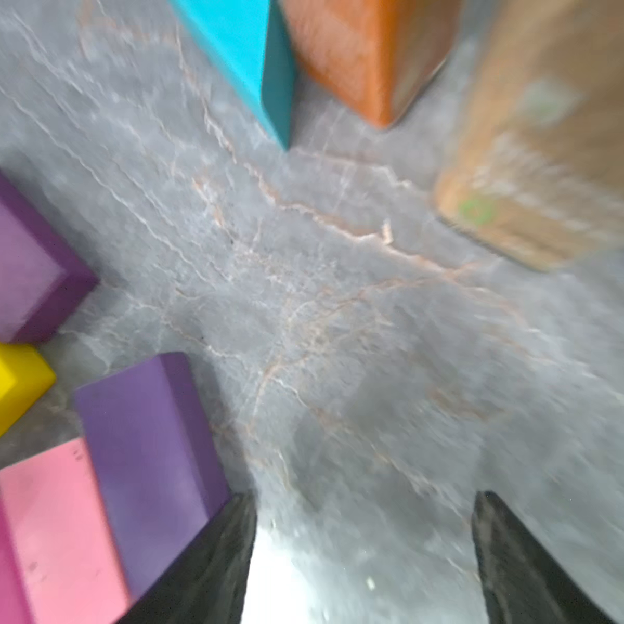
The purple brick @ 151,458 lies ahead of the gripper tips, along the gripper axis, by 1.2 cm.
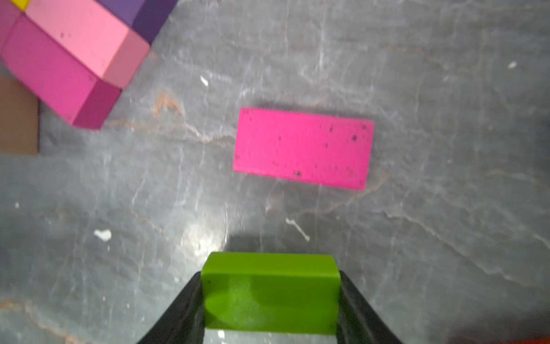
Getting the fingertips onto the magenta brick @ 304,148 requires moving 1.5 cm right, 5.7 cm up and 2.0 cm forward.
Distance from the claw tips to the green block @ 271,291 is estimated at 1.2 cm.
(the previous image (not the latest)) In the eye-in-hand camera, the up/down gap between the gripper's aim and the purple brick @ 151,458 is 0.5 cm up.
